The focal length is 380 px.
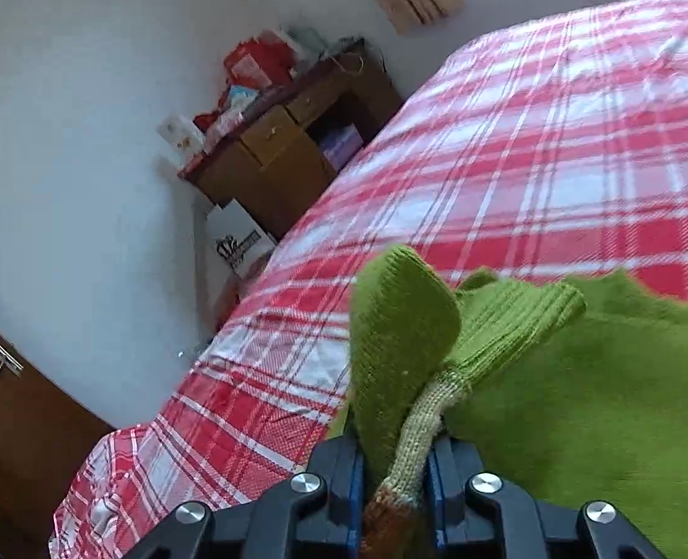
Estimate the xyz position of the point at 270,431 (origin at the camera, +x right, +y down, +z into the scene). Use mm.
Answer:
(-58, 113, 266)

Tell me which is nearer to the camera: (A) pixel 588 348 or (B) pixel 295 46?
(A) pixel 588 348

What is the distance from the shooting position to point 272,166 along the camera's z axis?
153.1 cm

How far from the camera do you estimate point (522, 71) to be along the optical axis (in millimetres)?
508

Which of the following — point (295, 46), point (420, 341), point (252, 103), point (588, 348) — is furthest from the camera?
point (295, 46)

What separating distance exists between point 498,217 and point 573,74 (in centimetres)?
32.1

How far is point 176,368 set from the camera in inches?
68.12

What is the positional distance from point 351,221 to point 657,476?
37.8 cm

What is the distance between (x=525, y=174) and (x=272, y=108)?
1484 mm

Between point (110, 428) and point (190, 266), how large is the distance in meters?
0.894

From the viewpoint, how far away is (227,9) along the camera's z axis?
1909mm

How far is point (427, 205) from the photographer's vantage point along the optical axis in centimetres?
34.9

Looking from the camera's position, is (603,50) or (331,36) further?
(331,36)

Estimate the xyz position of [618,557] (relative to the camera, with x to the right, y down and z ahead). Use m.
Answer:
(0.049, 0.050, 0.040)

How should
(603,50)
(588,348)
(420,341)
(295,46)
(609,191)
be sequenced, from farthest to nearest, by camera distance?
(295,46) > (603,50) > (609,191) > (588,348) > (420,341)

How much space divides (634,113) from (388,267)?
1.129 ft

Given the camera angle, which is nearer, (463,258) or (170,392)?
(463,258)

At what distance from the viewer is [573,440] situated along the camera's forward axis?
0.384 ft

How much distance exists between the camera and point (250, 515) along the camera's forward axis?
0.067 m

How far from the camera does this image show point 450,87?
0.644 meters

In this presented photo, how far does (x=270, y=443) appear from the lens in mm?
258

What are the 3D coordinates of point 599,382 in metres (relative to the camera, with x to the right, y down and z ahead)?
(0.105, 0.042, 0.126)

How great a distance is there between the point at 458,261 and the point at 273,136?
1.456m
